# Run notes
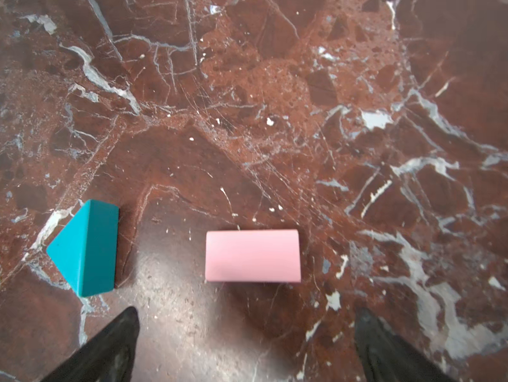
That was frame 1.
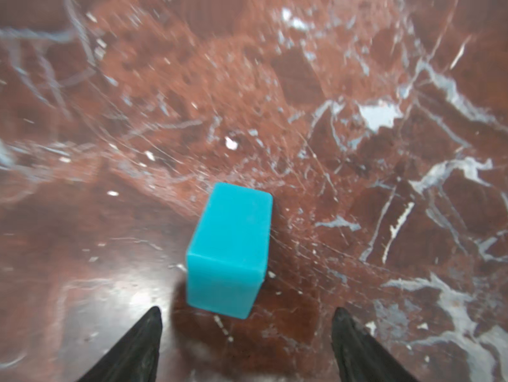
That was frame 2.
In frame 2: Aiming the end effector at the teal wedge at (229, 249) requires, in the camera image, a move up.
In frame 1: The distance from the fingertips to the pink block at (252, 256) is 46 millimetres.
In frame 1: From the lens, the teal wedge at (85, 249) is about 139 millimetres away.
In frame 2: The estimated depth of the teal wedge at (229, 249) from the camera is 82 millimetres.
